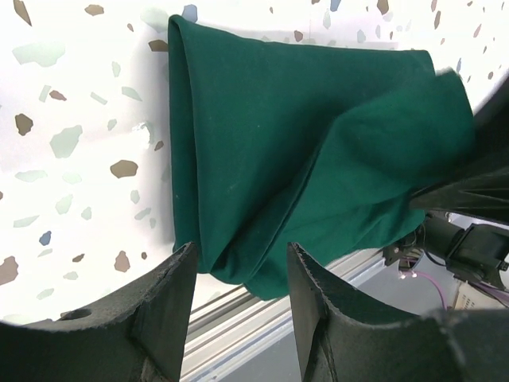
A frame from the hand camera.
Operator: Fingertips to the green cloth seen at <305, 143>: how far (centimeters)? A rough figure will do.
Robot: It measures 13 centimeters.
